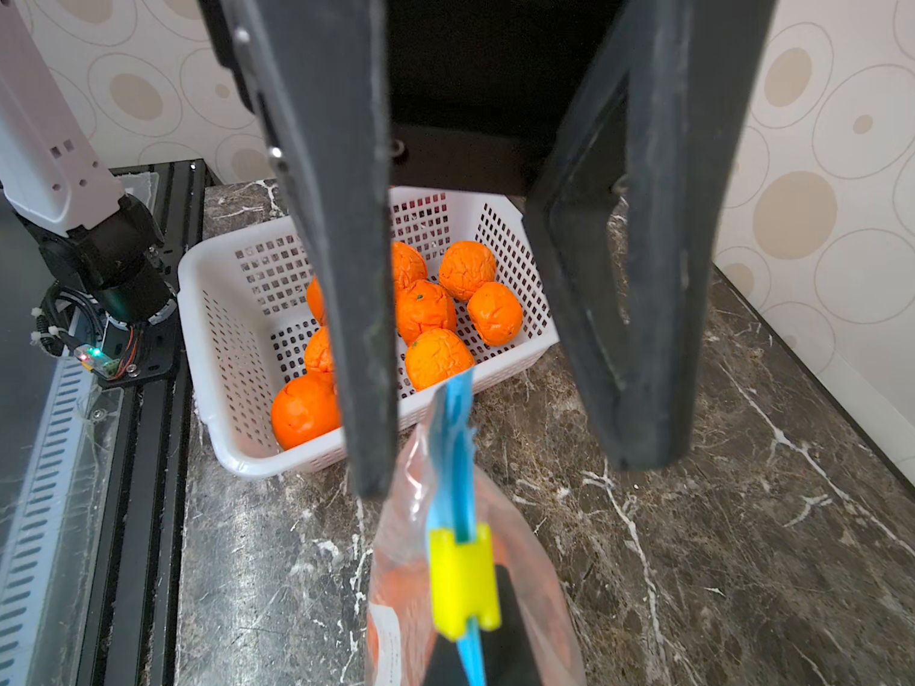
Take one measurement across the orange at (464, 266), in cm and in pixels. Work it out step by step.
Physical size ≈ 5.6 cm
Opposite edges: (448, 249), (481, 284)
Apparent size = √((481 - 448)² + (284 - 249)²) = 48 px
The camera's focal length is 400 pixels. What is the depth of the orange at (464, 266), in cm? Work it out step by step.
Distance = focal length · physical size / apparent size = 400 · 5.6 / 48 = 46.7 cm
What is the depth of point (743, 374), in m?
0.503
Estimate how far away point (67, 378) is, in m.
0.427
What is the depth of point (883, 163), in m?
0.438
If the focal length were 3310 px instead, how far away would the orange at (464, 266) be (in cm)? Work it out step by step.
Distance = focal length · physical size / apparent size = 3310 · 5.6 / 48 = 386.2 cm
